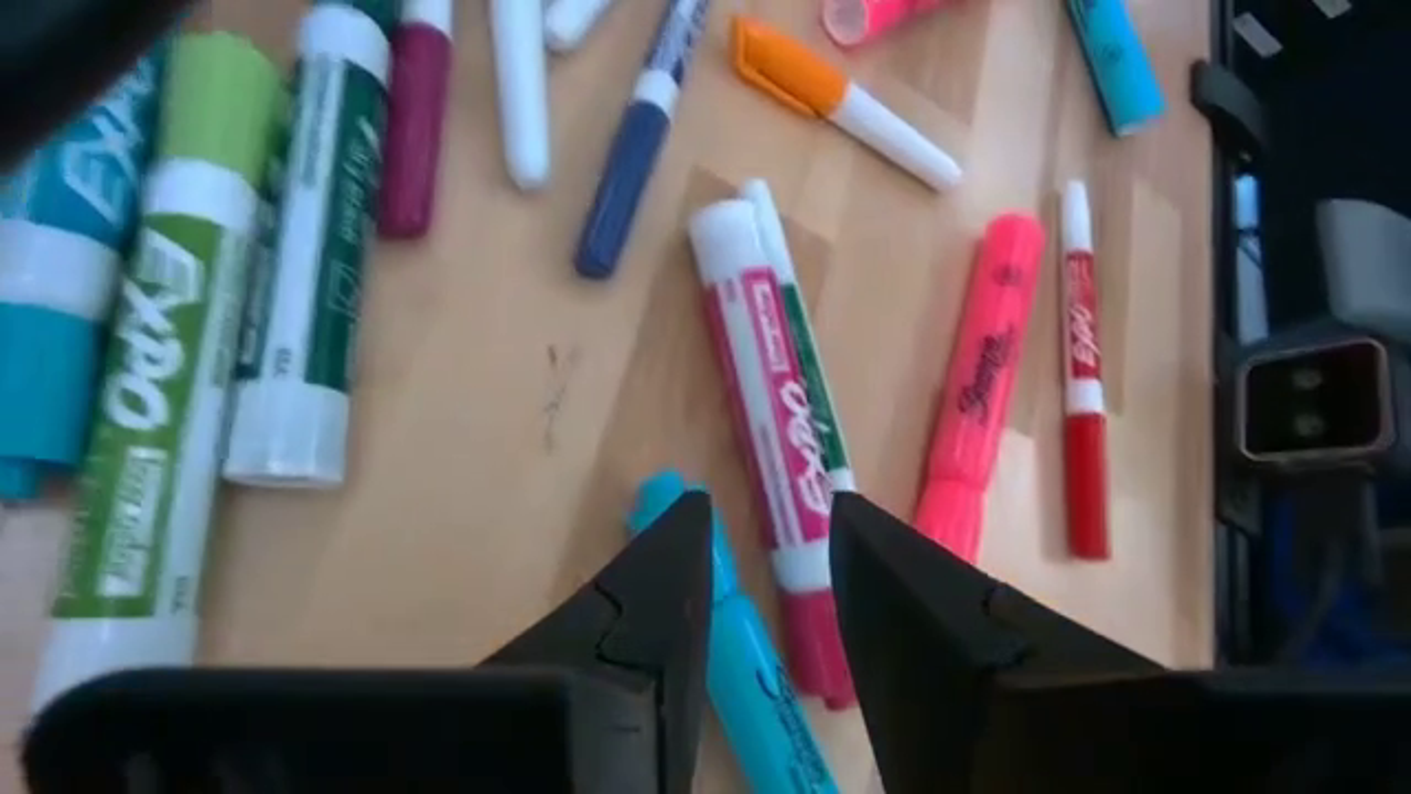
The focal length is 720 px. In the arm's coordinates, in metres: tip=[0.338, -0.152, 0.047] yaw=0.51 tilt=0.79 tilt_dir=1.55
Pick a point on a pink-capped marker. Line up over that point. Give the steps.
Pink-capped marker: pixel (761, 420)
Going straight down, the gripper lands at: (637, 562)
Gap right in the image ≈ 0.023 m
Gap up in the image ≈ 0.032 m
Image right, in the arm's axes = (cos(yaw), sin(yaw)) = (cos(0.51), sin(0.51)) = (0.873, 0.488)
Image up, in the arm's axes = (-sin(yaw), cos(yaw)) = (-0.488, 0.873)
Move = gap right · image right + gap up · image up = 0.023 · (0.873, 0.488) + 0.032 · (-0.488, 0.873) = (0.004, 0.039) m
Goal = tip + move = (0.338, -0.152) + (0.004, 0.039) = (0.342, -0.113) m
Length of the move = √(0.004² + 0.039²) = 0.039 m
Already lined up (within 0.02 m)? 0.039 ≥ 0.02, so no
